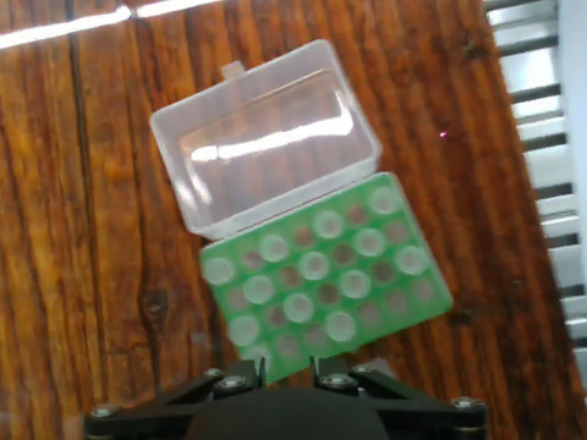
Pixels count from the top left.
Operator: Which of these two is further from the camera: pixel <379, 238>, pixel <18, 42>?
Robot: pixel <18, 42>
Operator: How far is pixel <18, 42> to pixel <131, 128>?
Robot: 122 mm
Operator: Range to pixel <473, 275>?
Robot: 424 mm
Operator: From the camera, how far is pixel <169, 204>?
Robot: 445 mm
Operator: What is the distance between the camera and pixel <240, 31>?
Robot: 450 mm
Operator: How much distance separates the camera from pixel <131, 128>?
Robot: 452 mm
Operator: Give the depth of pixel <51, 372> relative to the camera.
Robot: 445 mm
